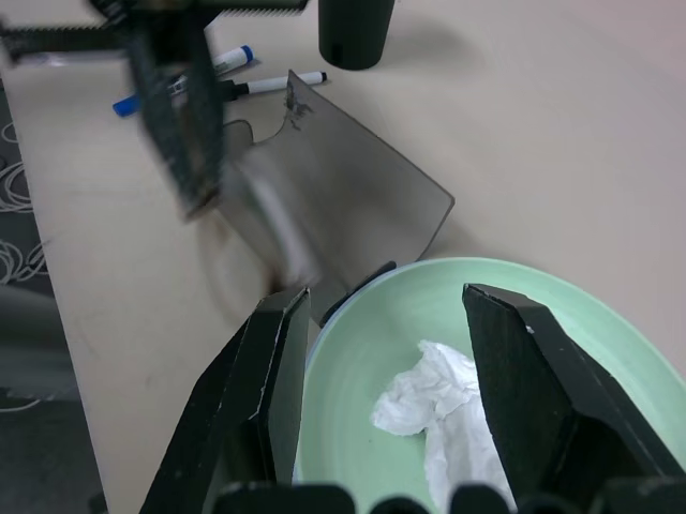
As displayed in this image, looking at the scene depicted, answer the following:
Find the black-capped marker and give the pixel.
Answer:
[272, 82]

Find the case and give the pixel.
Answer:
[332, 203]

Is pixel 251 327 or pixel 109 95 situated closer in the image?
pixel 251 327

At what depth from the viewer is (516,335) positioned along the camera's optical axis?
7.0 centimetres

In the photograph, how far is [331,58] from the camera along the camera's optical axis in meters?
0.294

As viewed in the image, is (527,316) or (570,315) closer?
(527,316)

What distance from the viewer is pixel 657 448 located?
52 mm

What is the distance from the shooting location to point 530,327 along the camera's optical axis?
0.068m

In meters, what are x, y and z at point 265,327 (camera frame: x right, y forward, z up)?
(-0.012, 0.069, -0.011)

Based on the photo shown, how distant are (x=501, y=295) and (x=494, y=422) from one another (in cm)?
2.4

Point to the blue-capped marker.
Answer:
(233,60)

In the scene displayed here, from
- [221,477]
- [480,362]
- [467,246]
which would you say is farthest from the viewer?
[467,246]

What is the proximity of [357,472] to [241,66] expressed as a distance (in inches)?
9.30

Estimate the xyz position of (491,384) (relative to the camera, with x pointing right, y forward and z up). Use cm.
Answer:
(3.0, 8.1, -2.5)

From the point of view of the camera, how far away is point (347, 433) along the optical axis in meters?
0.157

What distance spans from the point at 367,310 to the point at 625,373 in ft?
0.357

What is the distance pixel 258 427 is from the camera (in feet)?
0.184

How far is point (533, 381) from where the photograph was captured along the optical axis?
0.065 metres

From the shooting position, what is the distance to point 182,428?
56 mm

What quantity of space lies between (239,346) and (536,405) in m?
0.046
